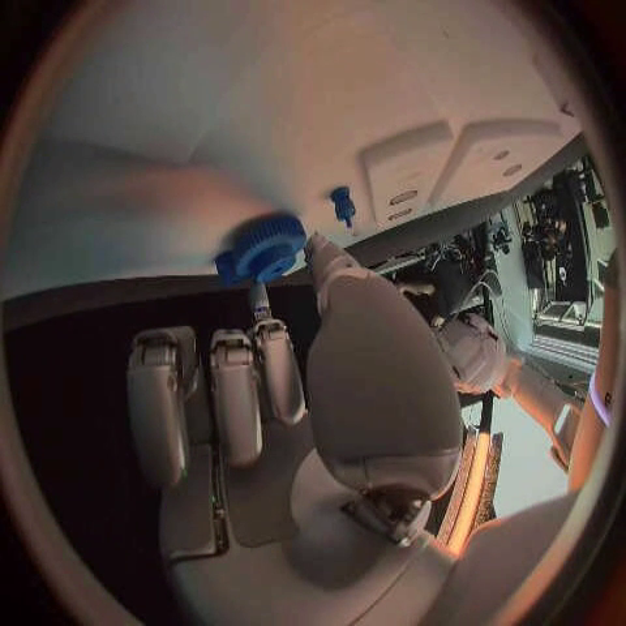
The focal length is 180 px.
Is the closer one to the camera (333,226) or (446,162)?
(446,162)

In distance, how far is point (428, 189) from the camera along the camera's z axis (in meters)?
0.117

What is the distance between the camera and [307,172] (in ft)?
0.277

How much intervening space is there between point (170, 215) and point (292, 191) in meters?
0.071

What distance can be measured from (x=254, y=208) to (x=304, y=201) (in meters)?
0.034

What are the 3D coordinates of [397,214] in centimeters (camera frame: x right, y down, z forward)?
(9.2, -8.1, 15.7)

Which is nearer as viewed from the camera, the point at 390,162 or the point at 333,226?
the point at 390,162

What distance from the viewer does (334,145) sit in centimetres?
6.9

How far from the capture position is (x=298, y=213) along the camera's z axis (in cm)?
12.6

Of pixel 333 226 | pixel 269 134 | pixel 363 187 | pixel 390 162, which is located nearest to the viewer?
pixel 269 134

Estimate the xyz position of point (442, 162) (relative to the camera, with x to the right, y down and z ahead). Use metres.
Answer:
(0.091, -0.081, 0.081)

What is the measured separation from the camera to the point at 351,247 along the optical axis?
0.273 meters

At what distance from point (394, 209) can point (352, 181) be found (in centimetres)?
6.4

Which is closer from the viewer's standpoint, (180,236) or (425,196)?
(180,236)

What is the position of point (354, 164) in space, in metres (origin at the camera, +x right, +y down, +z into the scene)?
(0.027, -0.069, 0.087)

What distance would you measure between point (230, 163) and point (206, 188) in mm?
17

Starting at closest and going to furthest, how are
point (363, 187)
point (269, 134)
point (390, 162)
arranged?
1. point (269, 134)
2. point (390, 162)
3. point (363, 187)

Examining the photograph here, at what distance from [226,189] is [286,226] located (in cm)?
4.9

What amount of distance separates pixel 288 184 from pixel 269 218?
3.4 cm

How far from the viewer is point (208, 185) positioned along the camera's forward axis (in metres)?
0.066

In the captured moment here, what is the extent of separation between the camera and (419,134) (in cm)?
6.4

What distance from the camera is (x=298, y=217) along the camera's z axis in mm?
132

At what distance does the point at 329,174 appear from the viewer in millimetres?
91
